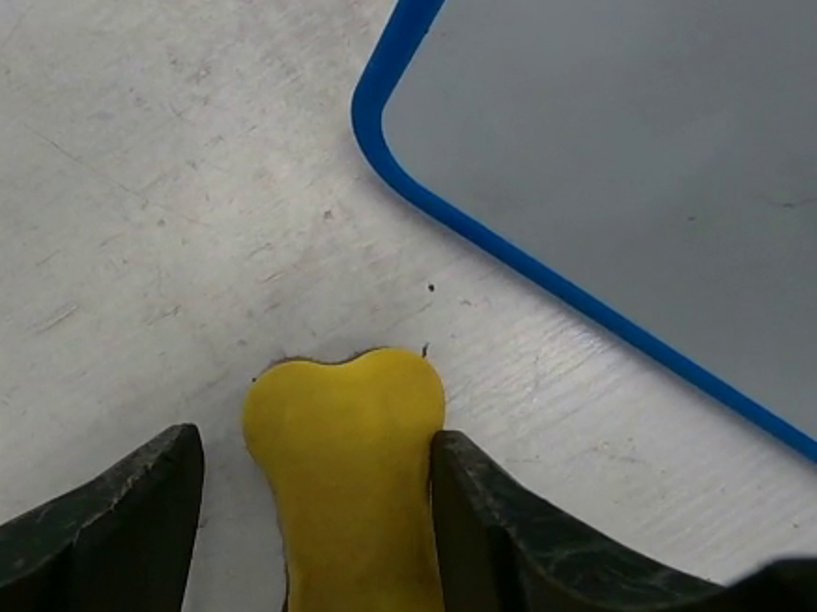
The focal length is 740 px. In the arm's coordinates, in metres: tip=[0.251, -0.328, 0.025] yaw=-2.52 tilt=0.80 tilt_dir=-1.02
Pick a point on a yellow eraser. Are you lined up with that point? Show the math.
Yellow eraser: at (339, 435)
Spot straight below the gripper: (312, 445)
Gap right in the picture ≈ 0.005 m
Gap up in the picture ≈ 0.004 m
Picture right, in the arm's axes = (cos(yaw), sin(yaw)) = (cos(-2.52), sin(-2.52)) = (-0.813, -0.582)
Picture up, in the arm's axes = (-sin(yaw), cos(yaw)) = (0.582, -0.813)
Move = gap right × picture right + gap up × picture up = 0.005 × (-0.813, -0.582) + 0.004 × (0.582, -0.813) = (-0.002, -0.006) m
Target = tip + move = (0.251, -0.328) + (-0.002, -0.006) = (0.249, -0.334) m
Length of the move = √((-0.002)² + (-0.006)²) = 0.006 m
Lined up (within 0.02 m)? 0.006 < 0.02, so yes
